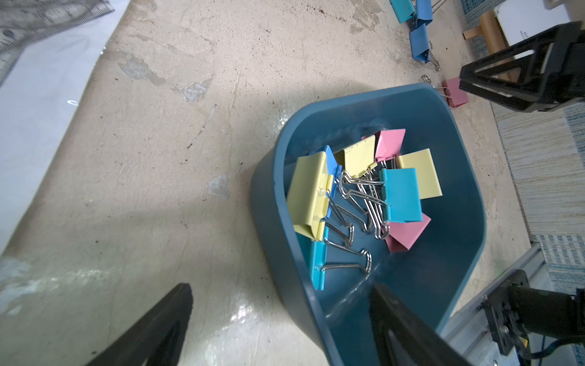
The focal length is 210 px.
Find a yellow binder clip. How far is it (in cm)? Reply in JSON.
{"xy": [307, 201], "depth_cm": 13.3}
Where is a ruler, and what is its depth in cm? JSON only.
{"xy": [51, 22], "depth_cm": 11.3}
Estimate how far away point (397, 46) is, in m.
0.32
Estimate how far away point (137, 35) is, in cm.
13.7
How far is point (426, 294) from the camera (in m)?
0.16
